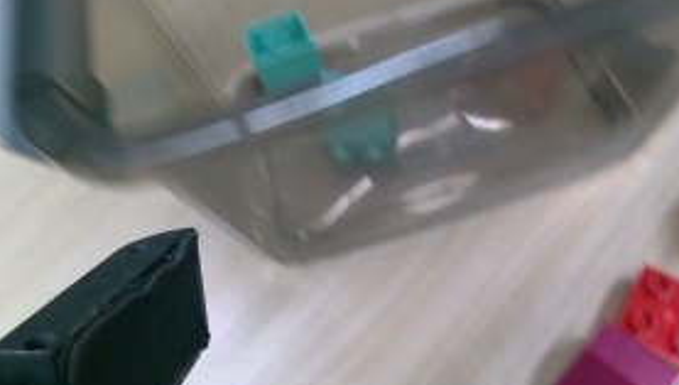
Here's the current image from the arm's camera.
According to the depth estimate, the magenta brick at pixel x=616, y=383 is 172 mm from the camera.
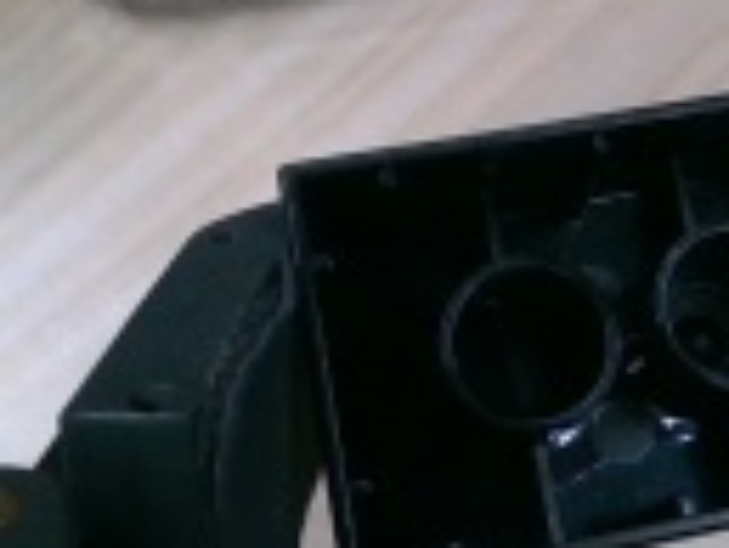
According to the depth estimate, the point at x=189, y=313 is 87 mm from the camera.
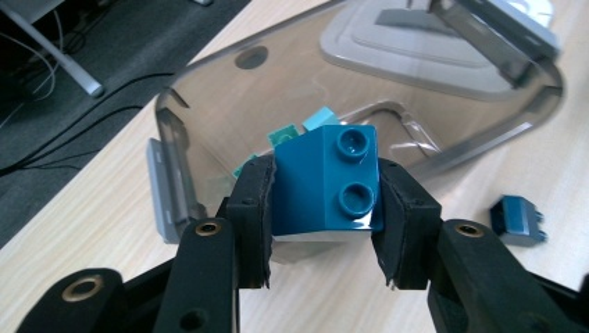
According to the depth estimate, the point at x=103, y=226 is 340 mm from the camera.
